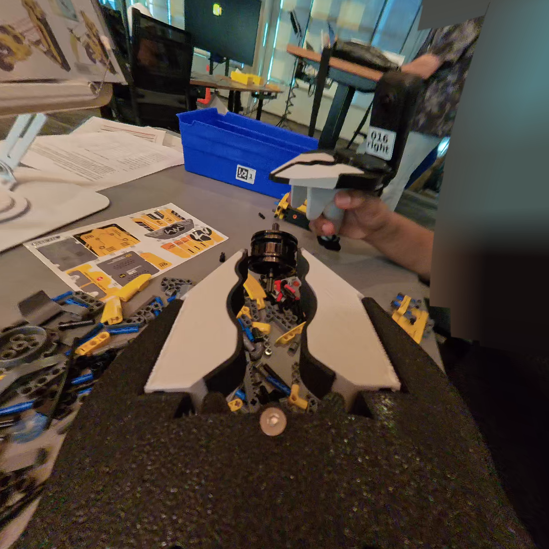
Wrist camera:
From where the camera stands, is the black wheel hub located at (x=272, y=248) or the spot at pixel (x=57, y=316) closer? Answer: black wheel hub located at (x=272, y=248)
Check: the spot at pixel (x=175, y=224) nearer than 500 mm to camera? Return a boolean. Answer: true
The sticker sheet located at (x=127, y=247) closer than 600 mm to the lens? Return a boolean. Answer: true
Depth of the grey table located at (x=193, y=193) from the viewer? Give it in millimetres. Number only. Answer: 435
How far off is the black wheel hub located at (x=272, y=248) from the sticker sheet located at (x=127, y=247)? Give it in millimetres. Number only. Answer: 239
